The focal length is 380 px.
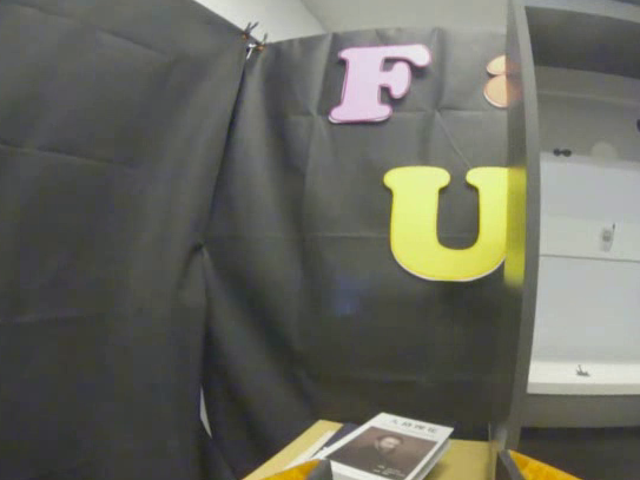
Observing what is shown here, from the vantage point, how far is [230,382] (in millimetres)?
1079

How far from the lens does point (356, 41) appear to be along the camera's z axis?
115.0cm

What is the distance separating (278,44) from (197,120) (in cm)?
46.3

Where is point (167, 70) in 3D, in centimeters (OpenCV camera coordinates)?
(-51.0, -60.5, 100.4)

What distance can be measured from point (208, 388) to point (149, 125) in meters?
0.917

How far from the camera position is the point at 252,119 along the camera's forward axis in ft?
3.857

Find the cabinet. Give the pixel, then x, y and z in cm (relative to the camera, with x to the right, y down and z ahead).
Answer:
(633,245), at (59.8, -0.7, 54.4)

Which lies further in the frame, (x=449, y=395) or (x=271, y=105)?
(x=271, y=105)

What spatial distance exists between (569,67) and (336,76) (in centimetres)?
72.4

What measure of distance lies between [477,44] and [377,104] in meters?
0.423

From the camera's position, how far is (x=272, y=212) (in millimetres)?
1097

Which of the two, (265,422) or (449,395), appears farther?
(265,422)

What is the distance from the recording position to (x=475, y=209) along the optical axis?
2.994 feet

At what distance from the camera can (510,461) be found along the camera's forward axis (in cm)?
11.3

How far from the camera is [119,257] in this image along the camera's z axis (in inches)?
34.50

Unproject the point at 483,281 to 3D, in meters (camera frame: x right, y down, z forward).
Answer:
(0.404, 0.113, 0.864)

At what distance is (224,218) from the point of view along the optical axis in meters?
1.129

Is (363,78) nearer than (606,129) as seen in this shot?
No
